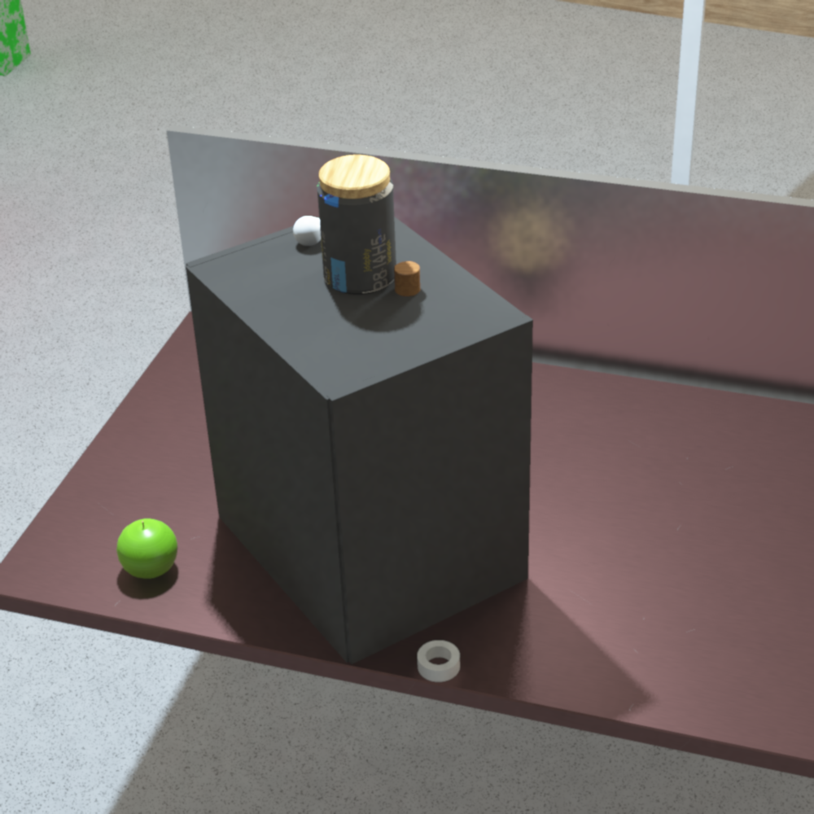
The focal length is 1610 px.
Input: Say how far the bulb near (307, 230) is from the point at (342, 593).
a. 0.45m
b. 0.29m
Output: a. 0.45m
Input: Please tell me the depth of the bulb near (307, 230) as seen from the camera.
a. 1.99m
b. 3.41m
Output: a. 1.99m
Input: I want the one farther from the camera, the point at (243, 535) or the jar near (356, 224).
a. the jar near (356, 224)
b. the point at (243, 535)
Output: b. the point at (243, 535)
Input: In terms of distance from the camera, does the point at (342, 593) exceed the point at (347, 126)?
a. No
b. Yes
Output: a. No
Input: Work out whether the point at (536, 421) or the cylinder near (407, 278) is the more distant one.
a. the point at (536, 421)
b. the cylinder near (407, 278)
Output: a. the point at (536, 421)
